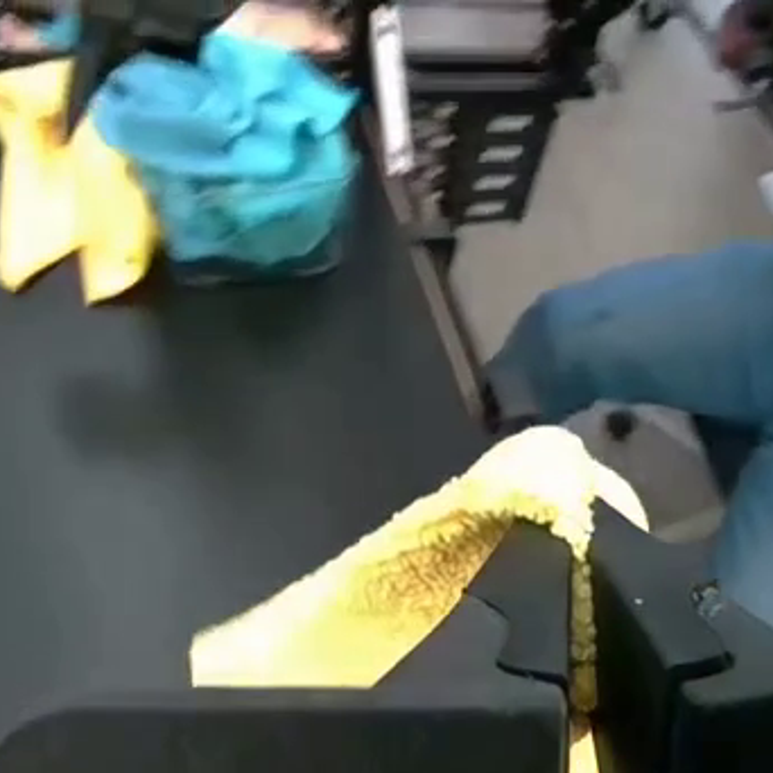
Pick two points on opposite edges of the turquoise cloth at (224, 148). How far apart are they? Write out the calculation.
True size ≈ 18.4 cm
Opposite edges: (104, 138), (356, 159)
Size in the image = √((356 − 104)² + (159 − 138)²) = 253 px
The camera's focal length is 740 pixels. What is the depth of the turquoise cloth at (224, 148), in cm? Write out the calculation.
Distance = focal length × true size ÷ size in the image = 740 × 18.4 ÷ 253 = 53.8 cm
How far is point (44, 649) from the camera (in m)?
0.438
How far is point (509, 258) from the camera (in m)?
1.808
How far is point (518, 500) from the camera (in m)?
0.097
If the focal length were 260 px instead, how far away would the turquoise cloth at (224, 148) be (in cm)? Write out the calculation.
Distance = focal length × true size ÷ size in the image = 260 × 18.4 ÷ 253 = 18.9 cm
